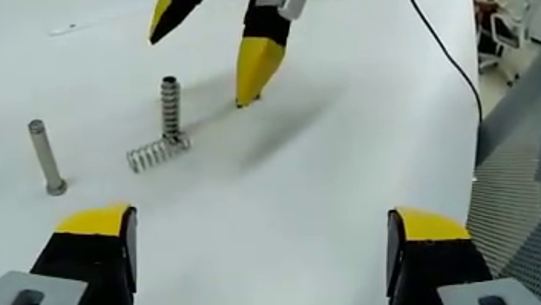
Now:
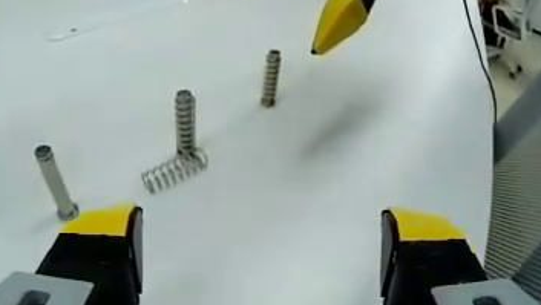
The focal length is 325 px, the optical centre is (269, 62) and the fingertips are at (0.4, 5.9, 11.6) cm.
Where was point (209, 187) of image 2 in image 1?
[194, 171]
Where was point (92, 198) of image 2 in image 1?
[80, 177]
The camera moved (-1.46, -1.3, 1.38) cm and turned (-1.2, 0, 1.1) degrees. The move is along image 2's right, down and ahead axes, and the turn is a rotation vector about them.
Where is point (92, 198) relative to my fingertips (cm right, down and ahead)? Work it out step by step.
Same point in image 1: (80, 177)
Lens distortion: too large to triangulate
Estimated depth ≈ 19.2 cm
Right of the camera ≈ -12.5 cm
Down from the camera ≈ 9.7 cm
Offset = (right, down, depth) - fingertips = (-12.5, 9.7, 19.2) - (0.4, 5.9, 11.6) = (-12.9, 3.8, 7.6) cm
Between the fingers? no
